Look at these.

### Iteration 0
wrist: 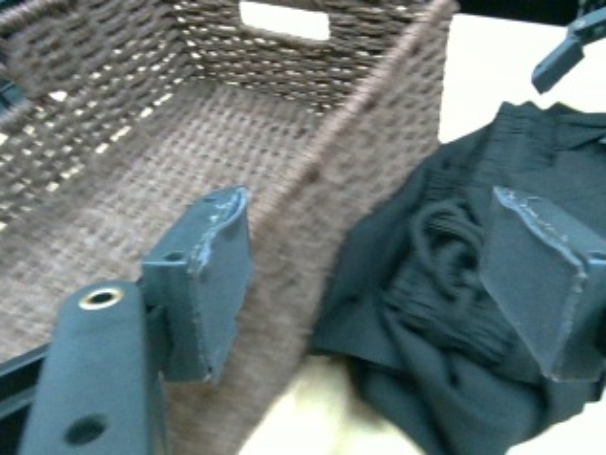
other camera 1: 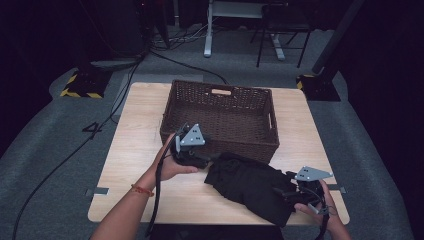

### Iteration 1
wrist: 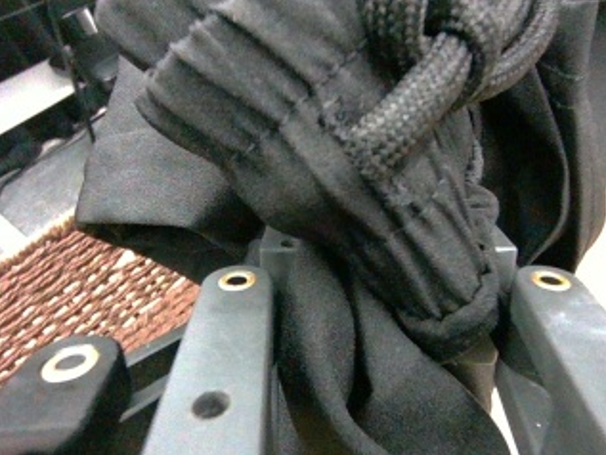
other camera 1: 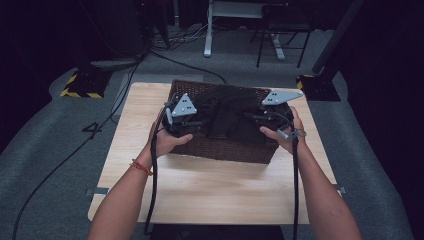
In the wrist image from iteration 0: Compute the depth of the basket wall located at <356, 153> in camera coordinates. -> About 19.6 cm
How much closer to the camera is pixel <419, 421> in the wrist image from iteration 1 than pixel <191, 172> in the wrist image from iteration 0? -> 26.8 cm
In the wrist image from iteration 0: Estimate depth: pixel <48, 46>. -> About 31.3 cm
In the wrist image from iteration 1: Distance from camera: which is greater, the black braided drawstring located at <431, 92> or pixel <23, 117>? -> Pixel <23, 117>
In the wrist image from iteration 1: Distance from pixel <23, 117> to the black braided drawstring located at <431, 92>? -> About 194.4 cm
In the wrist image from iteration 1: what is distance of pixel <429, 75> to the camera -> About 6.0 cm
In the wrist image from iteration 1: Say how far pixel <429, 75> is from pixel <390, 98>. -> About 0.7 cm
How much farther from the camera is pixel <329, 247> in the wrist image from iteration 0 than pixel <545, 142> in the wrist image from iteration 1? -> 10.2 cm
